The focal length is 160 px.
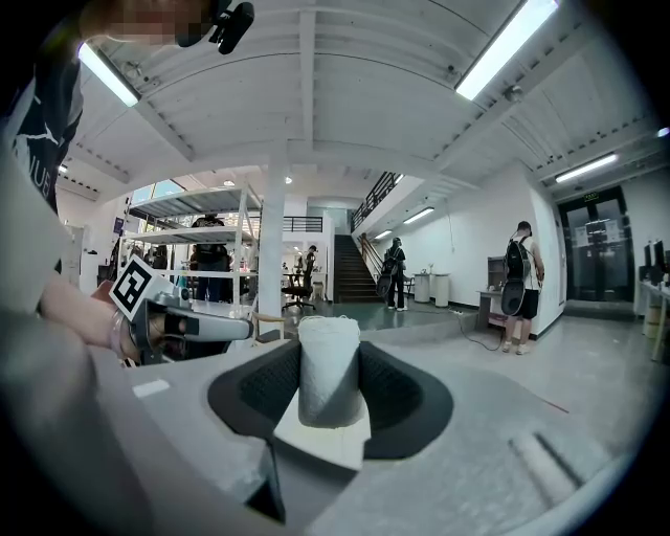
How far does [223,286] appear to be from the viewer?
209.5 cm

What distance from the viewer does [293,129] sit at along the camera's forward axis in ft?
5.479

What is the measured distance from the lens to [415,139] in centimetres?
174.7

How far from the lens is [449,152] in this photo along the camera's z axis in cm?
173.1

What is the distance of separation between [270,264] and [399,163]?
2339 millimetres

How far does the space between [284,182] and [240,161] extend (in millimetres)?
832

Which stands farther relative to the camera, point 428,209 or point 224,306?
point 428,209

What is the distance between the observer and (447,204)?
3201 millimetres

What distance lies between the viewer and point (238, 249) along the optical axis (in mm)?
1290

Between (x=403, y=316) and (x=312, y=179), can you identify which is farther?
(x=312, y=179)

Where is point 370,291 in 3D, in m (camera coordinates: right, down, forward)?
(1.017, 0.729, 4.214)

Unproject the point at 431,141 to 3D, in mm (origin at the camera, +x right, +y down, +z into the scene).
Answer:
(1428, -1774, 1717)

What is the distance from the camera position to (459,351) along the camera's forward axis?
162.9 centimetres

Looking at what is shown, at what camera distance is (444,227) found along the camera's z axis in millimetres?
3349

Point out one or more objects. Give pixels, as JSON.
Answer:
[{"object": "white cylindrical roll", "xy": [329, 372]}]

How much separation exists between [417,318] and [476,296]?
142.7cm

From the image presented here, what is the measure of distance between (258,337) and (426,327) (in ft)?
7.338

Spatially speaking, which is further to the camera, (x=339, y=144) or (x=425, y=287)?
(x=425, y=287)
